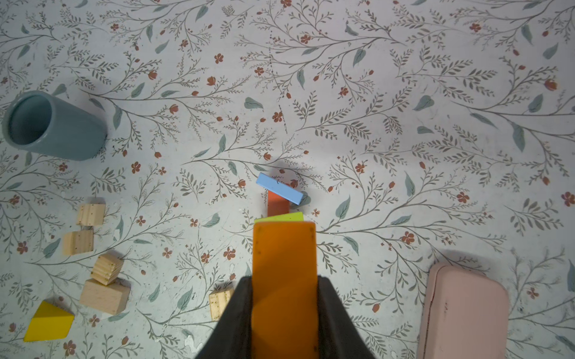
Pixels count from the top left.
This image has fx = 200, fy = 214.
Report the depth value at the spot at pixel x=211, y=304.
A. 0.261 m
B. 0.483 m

A

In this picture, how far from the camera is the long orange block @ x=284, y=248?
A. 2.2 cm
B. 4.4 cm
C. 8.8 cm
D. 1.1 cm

C

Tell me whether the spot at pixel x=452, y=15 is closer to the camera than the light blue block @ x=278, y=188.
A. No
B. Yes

A

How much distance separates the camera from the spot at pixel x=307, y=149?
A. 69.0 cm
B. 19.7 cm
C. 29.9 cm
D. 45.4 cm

C

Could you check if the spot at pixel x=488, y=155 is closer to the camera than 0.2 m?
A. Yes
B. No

B

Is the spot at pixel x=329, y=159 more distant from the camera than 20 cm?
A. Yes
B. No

A

